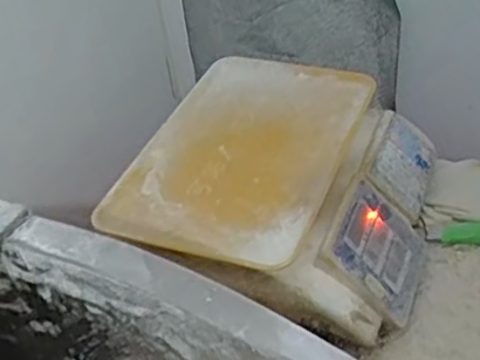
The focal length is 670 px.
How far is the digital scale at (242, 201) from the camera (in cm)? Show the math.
Edges: (111, 185), (409, 318)
Physical span: about 40.0 cm
Span in pixels = sqrt((409 - 111)^2 + (318 - 185)^2) = 326 px
Distance from the camera = focal length * physical span / span in pixels = 670 * 40.0 / 326 = 82.2 cm
